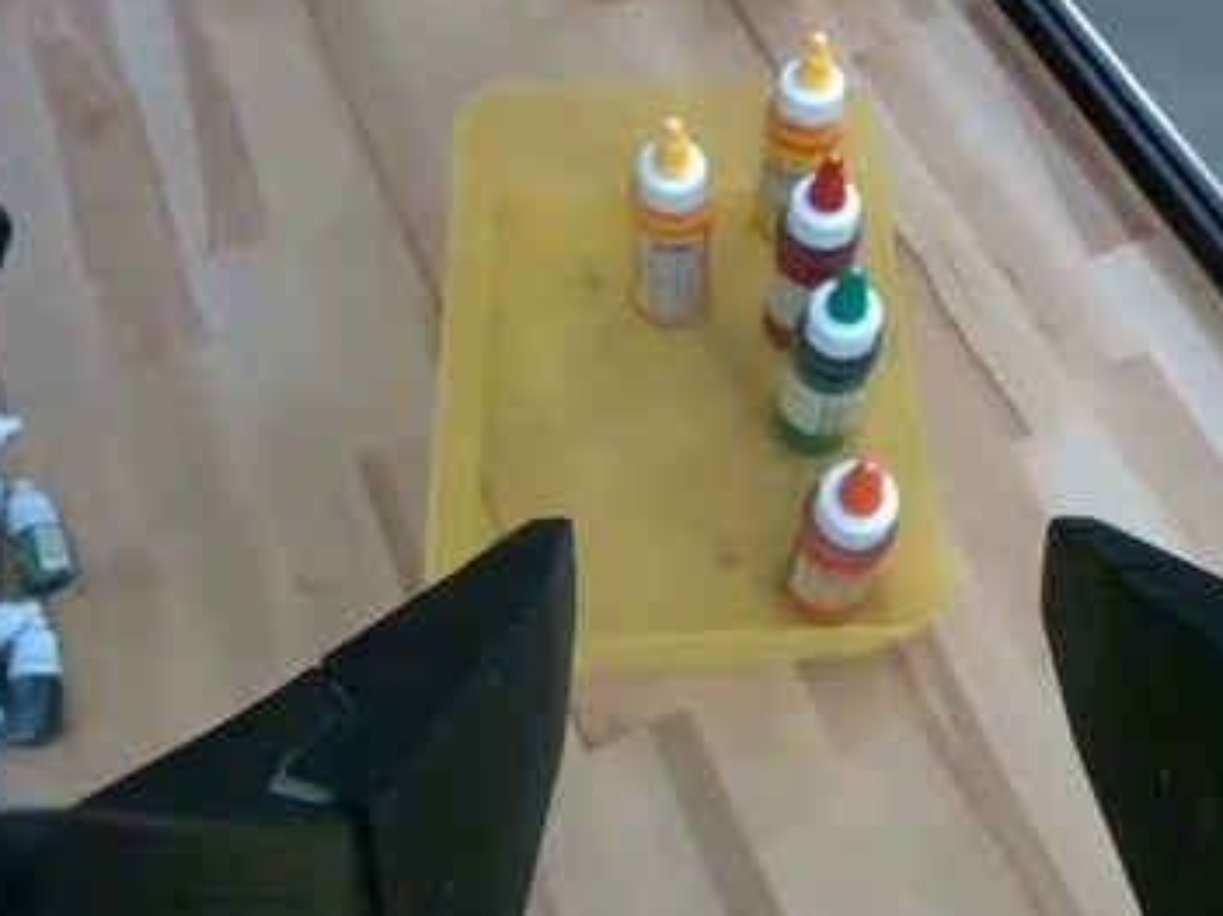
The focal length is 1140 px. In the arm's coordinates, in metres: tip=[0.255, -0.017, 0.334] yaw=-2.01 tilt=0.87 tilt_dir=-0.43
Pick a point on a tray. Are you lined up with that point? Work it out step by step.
Tray: at (803, 653)
Going straight down, the gripper lands at: (761, 896)
Error right in the picture: about 0.016 m
Error up in the picture: about 0.085 m
Picture right, in the arm's axes = (cos(yaw), sin(yaw)) = (cos(-2.01), sin(-2.01)) = (-0.425, -0.905)
Picture up, in the arm's axes = (-sin(yaw), cos(yaw)) = (0.905, -0.425)
Move = error right * picture right + error up * picture up = 0.016 * (-0.425, -0.905) + 0.085 * (0.905, -0.425) = (0.070, -0.051) m
Goal = tip + move = (0.255, -0.017) + (0.070, -0.051) = (0.325, -0.068) m
Distance to move = sqrt(0.070^2 + (-0.051)^2) = 0.087 m
Lined up (within 0.02 m)? 0.087 >= 0.02, so no
